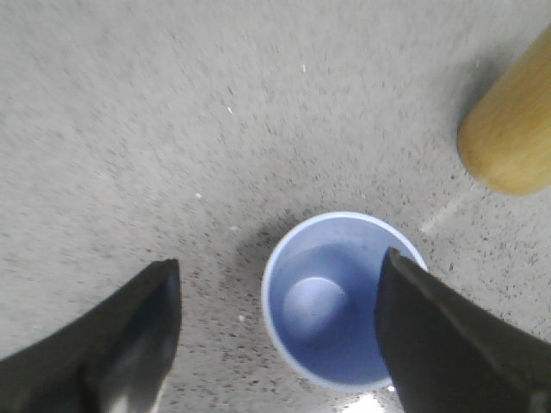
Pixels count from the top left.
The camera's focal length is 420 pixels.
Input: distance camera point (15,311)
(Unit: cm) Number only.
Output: 28.0
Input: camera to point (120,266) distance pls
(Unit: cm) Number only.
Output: 29.3
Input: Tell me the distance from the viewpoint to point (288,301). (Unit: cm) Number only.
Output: 28.9
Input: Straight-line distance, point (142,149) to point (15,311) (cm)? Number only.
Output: 13.8
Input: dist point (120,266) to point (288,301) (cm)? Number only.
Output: 11.9
